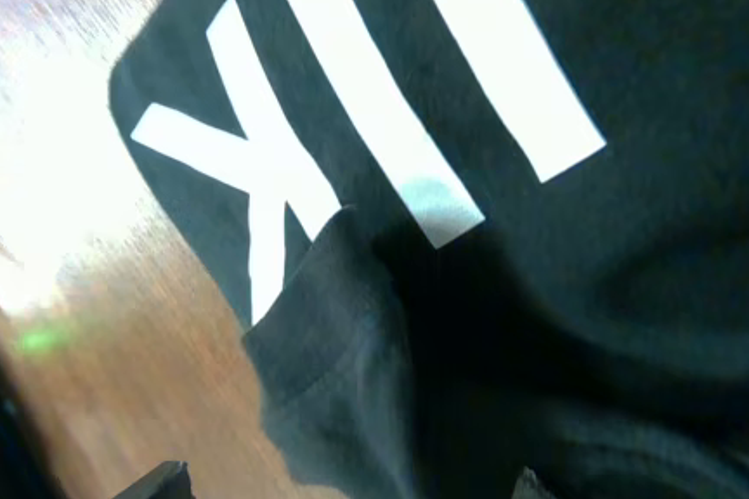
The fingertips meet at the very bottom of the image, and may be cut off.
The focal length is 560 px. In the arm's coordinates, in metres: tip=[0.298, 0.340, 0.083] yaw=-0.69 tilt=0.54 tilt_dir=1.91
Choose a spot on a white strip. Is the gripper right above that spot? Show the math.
White strip: pixel (540, 122)
Spot straight below the gripper: (491, 352)
Gap right in the image: about 0.022 m
Gap up in the image: about 0.063 m
Image right, in the arm's axes = (cos(yaw), sin(yaw)) = (cos(-0.69), sin(-0.69)) = (0.771, -0.637)
Image up, in the arm's axes = (-sin(yaw), cos(yaw)) = (0.637, 0.771)
Move = gap right * image right + gap up * image up = 0.022 * (0.771, -0.637) + 0.063 * (0.637, 0.771) = (0.057, 0.035) m
Target = tip + move = (0.298, 0.340) + (0.057, 0.035) = (0.355, 0.375) m
Distance to move = sqrt(0.057^2 + 0.035^2) = 0.067 m
Lined up (within 0.02 m)? 0.067 >= 0.02, so no
